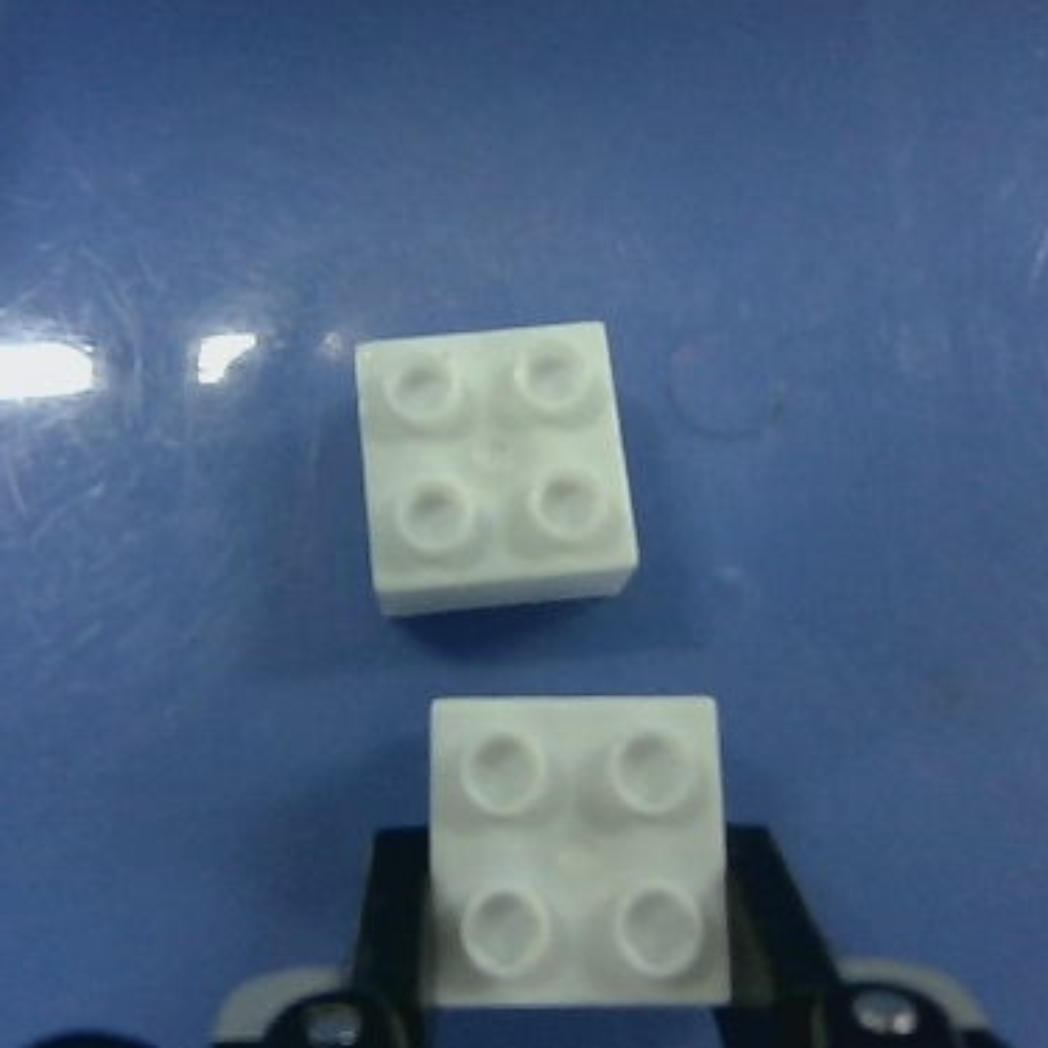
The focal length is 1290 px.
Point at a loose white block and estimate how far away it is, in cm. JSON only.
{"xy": [493, 468], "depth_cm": 15.6}
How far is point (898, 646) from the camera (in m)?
0.17
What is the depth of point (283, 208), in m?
0.19
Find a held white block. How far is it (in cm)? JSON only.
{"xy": [577, 848], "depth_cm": 13.7}
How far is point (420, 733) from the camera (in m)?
0.17
